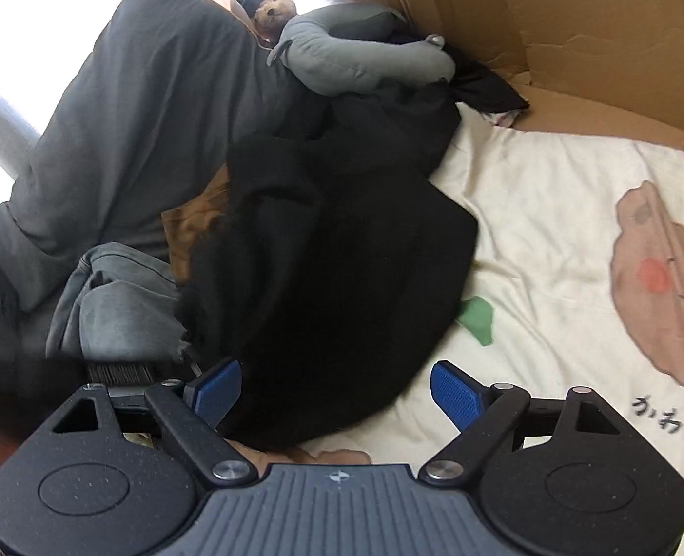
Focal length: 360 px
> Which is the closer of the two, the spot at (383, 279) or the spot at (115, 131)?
The spot at (383, 279)
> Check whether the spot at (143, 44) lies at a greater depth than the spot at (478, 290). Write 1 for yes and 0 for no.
1
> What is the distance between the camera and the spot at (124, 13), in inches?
16.4 in
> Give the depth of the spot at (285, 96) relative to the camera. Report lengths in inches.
20.7 in
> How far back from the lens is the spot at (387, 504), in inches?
1.9 in
